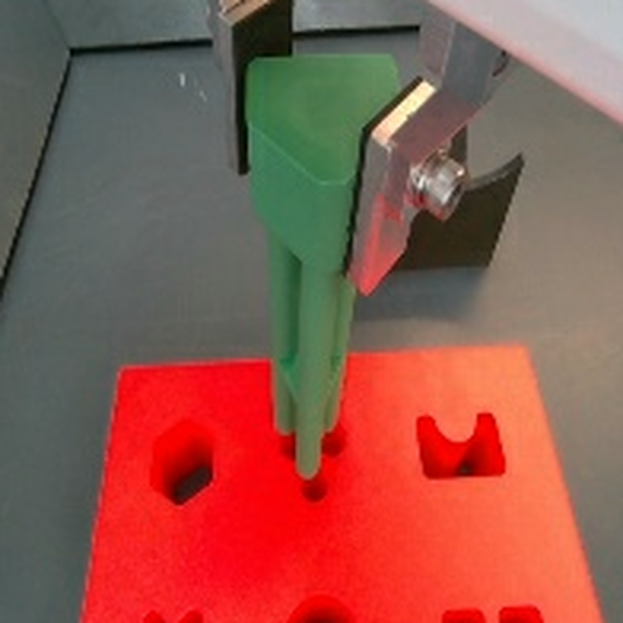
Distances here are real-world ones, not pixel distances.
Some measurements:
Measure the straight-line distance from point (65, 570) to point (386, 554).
approximately 18.0 cm
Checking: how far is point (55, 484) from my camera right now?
approximately 29.5 cm
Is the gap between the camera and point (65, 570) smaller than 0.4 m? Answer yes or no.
yes
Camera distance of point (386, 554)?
approximately 23.3 cm
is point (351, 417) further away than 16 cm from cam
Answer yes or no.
yes
